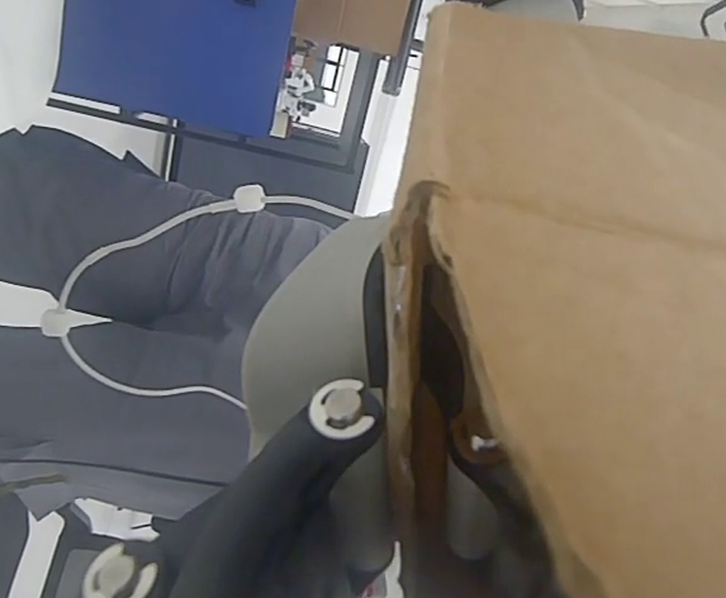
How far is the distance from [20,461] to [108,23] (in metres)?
0.488

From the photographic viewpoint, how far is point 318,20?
0.751m

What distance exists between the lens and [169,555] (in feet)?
0.261

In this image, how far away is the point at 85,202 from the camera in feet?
2.651

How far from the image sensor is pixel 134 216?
0.822m

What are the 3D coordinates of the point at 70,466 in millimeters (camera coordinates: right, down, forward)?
(-335, 192, 726)

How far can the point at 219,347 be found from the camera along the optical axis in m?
0.774

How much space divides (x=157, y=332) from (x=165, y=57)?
0.333 m

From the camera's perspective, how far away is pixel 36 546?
5.337ft

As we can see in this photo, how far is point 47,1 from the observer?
0.489 m

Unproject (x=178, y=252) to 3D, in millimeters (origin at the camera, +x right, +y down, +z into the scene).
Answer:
(-244, -62, 827)

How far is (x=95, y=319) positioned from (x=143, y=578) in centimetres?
80.3

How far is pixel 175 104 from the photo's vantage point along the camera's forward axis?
25.61 inches

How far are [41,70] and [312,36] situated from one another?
13.84 inches

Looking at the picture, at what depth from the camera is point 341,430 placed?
92 mm

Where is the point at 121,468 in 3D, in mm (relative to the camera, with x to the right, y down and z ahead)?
(-278, 194, 726)

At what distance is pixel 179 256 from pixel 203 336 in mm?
117
